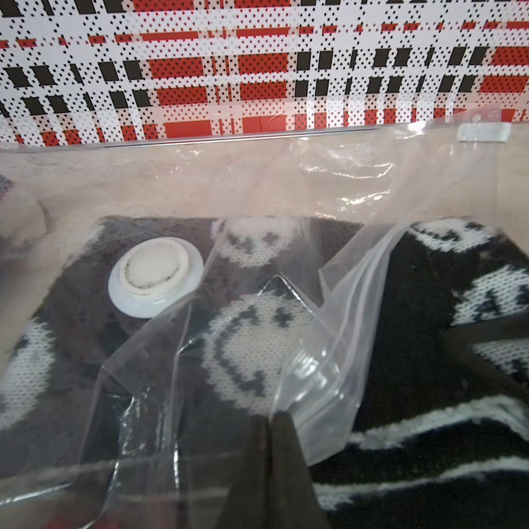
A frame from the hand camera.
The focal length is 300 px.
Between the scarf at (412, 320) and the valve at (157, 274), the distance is seven inches.
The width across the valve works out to three inches.
